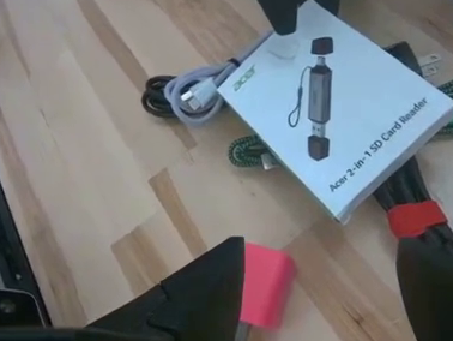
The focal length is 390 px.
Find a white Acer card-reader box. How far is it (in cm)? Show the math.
Location: (338, 108)
Opposite edges: (278, 159), (385, 52)
Size in the image = sqrt((385 - 278)**2 + (159 - 52)**2) = 151 px
Physical size ~ 8.5 cm
Depth = focal length * physical size / size in the image = 390 * 8.5 / 151 = 22.0 cm
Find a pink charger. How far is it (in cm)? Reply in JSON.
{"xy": [265, 288], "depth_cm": 19.6}
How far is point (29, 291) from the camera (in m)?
0.259
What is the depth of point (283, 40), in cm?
24.3
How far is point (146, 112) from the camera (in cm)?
30.2
